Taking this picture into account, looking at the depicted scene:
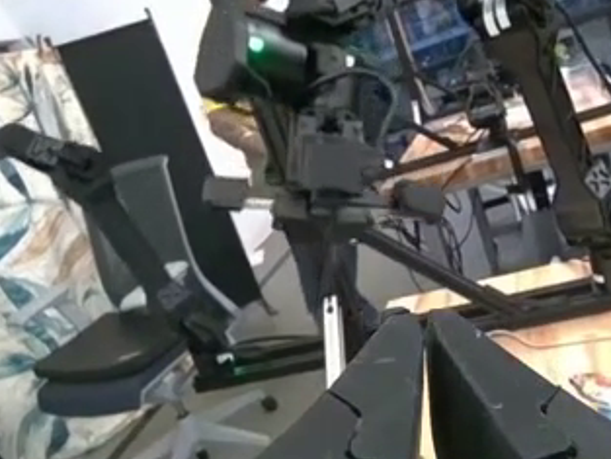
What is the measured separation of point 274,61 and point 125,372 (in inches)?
68.20

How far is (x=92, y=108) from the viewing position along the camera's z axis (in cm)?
338.5

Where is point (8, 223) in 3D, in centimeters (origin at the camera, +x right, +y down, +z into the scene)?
(-125.9, -2.5, 287.0)

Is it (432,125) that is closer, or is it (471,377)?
(471,377)

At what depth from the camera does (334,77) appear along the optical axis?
49.8cm

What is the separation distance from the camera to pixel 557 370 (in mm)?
697

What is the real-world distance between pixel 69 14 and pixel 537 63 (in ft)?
12.36

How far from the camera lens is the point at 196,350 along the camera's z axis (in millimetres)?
995

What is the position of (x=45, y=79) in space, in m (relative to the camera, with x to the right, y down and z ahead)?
(-1.238, -0.724, 3.209)

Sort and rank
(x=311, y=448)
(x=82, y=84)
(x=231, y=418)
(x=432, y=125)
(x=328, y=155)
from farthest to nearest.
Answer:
(x=82, y=84)
(x=231, y=418)
(x=432, y=125)
(x=328, y=155)
(x=311, y=448)

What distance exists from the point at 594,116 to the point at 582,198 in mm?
1158

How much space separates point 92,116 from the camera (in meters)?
3.39

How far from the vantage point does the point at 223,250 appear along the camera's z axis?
3.60 metres

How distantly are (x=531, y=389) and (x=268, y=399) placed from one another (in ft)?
8.88

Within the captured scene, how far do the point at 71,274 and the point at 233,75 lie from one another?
9.068 ft

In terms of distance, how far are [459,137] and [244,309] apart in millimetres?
2034

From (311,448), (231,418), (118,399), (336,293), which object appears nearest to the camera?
(311,448)

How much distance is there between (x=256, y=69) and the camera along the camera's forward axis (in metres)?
0.49

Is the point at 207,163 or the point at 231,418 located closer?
the point at 231,418

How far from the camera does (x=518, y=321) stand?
81.6 centimetres

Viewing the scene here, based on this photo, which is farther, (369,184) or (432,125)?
(432,125)

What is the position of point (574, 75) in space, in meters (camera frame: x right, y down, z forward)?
(1.016, -0.583, 2.301)

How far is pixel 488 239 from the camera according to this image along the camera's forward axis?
307.1 cm
